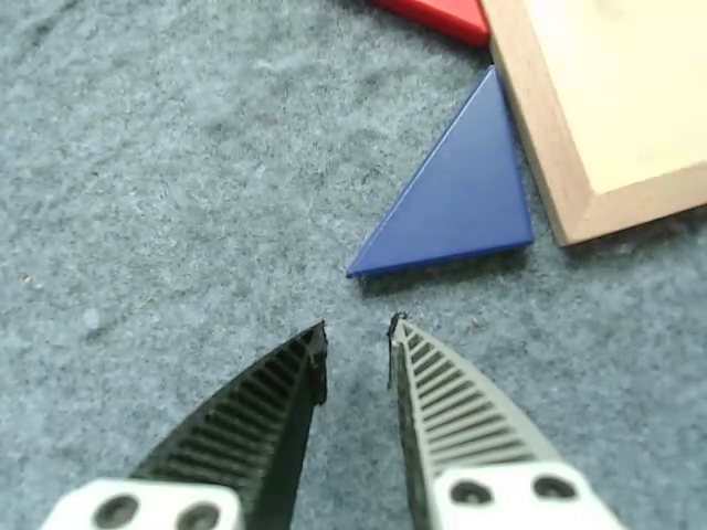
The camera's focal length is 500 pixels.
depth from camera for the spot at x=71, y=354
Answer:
Approximately 14.8 cm.
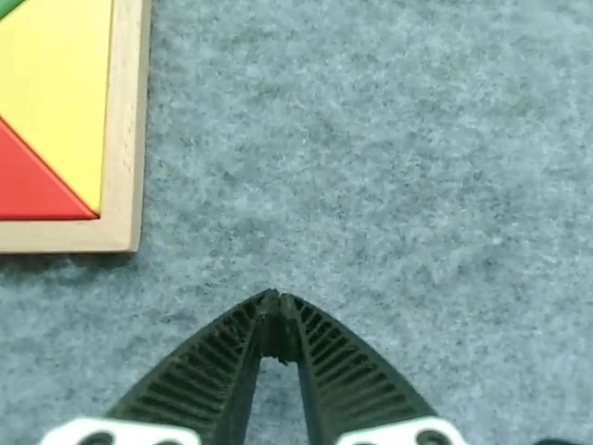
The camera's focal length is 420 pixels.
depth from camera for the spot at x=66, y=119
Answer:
Approximately 13.1 cm.
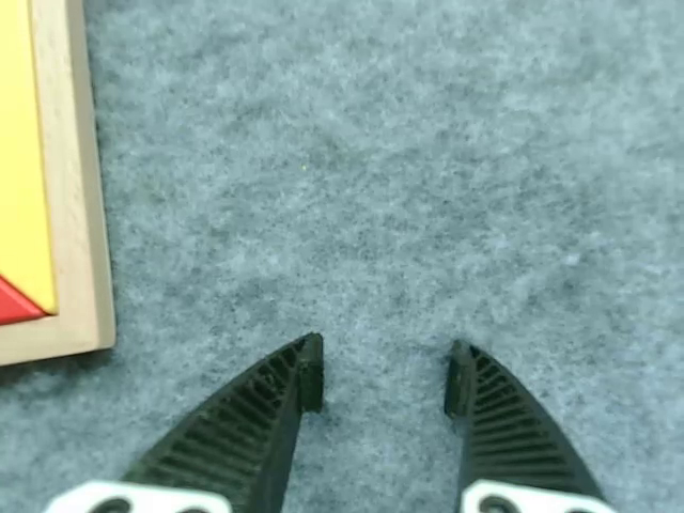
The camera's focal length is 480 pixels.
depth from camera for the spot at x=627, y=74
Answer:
Approximately 12.4 cm.
